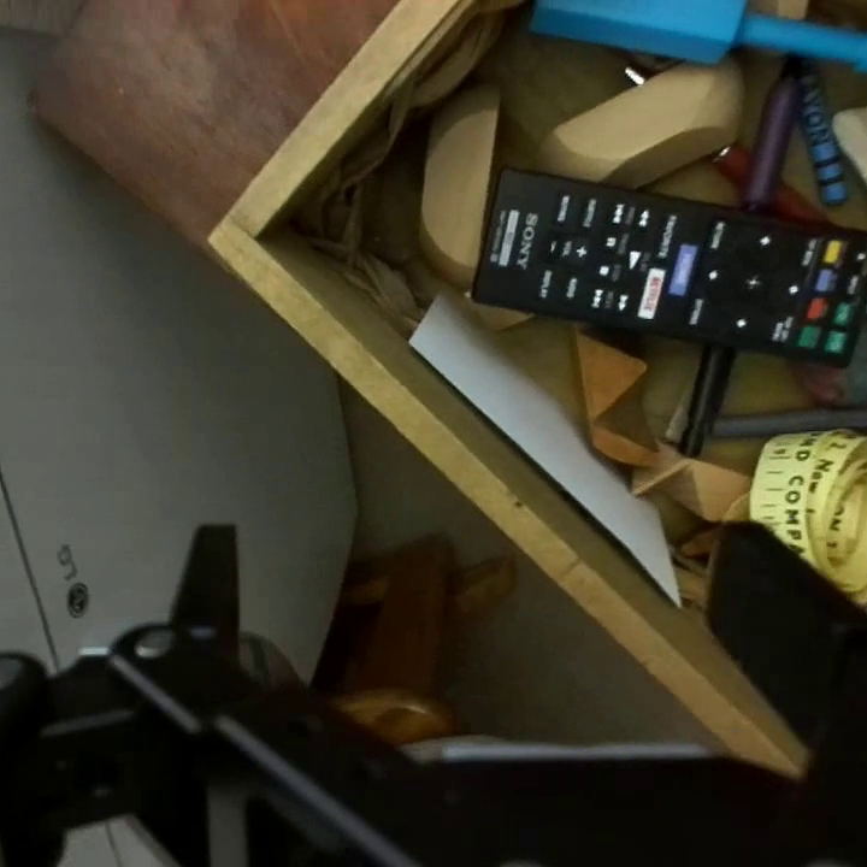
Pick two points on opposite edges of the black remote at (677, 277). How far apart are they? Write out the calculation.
Physical span: about 4.4 cm
Endpoints: (667, 336), (691, 201)
Apparent span = sqrt((691 - 667)^2 + (336 - 201)^2) = 137 px
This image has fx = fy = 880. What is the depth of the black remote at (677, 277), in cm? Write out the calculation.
Depth = focal length * physical span / apparent span = 880 * 4.4 / 137 = 28.3 cm
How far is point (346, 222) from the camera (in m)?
0.300
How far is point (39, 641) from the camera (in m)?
0.373
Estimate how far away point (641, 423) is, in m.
0.348
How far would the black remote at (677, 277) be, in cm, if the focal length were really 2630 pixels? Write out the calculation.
Depth = focal length * physical span / apparent span = 2630 * 4.4 / 137 = 84.5 cm
